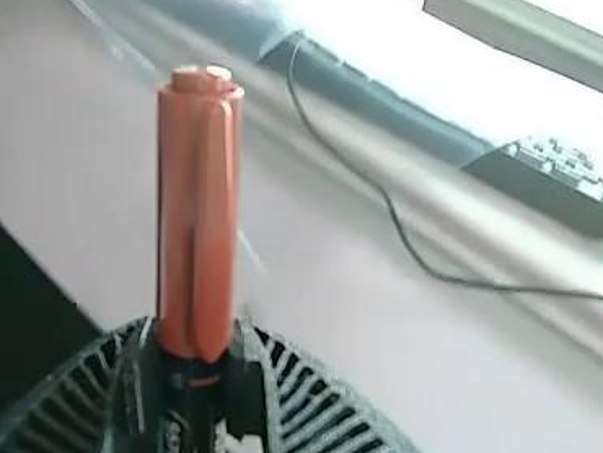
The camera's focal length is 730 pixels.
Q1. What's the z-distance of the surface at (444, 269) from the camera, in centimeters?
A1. That's 39.4 cm.

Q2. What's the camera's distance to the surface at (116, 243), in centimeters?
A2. The surface at (116, 243) sits about 55.9 cm away.

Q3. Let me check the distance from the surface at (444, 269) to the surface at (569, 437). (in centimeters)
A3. My estimate is 10.3 cm.

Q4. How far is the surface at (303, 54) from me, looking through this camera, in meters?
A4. It's 0.400 m away.

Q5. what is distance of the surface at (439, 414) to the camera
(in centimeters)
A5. About 42.1 cm from the camera.

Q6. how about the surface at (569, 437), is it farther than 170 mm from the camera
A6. yes

